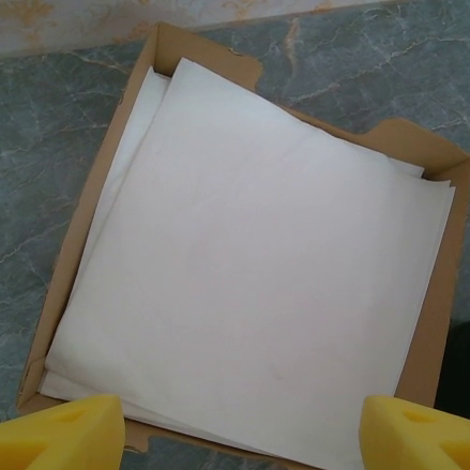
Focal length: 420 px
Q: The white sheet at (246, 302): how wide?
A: 20 centimetres
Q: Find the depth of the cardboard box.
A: 27 centimetres
